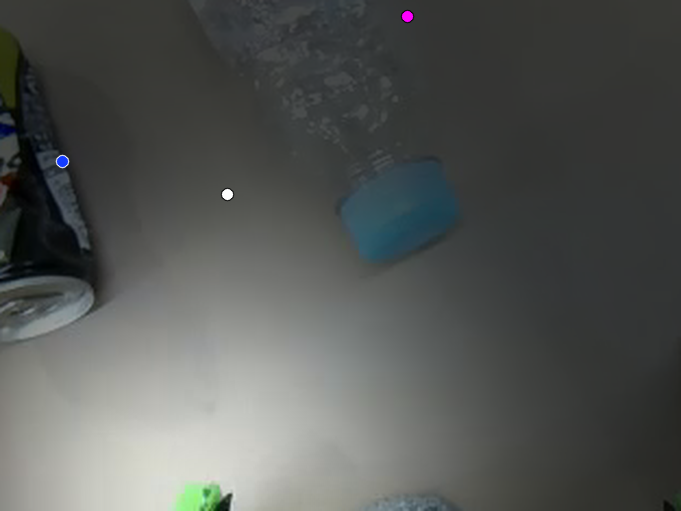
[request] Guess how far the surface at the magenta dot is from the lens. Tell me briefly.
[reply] Estimated at 257 mm.
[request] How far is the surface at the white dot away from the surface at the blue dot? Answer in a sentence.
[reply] It comes to 63 mm.
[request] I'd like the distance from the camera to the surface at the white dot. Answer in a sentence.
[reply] Its depth is about 261 mm.
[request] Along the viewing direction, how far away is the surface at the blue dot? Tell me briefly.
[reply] 268 mm, roughly.
